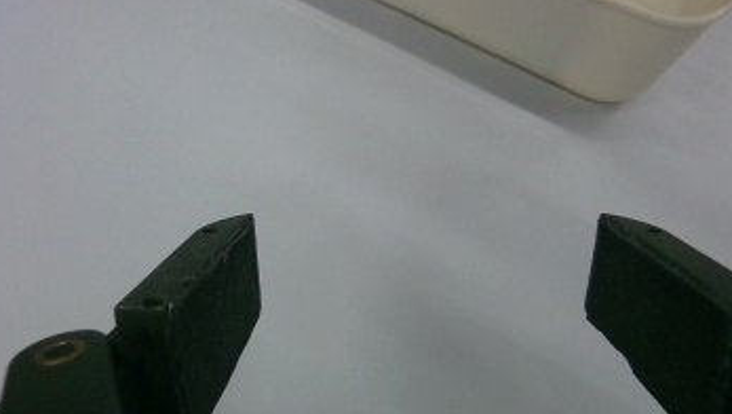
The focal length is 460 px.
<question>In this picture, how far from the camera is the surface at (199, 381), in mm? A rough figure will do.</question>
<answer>71</answer>
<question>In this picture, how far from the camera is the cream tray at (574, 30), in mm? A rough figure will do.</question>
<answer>158</answer>
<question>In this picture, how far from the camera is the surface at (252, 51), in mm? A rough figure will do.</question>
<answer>198</answer>
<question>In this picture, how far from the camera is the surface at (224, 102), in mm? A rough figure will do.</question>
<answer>184</answer>
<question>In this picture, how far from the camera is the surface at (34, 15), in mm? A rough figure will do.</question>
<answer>205</answer>
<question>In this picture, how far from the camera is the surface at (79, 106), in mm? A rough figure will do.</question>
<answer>181</answer>
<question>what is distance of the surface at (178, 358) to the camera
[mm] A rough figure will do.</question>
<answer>65</answer>
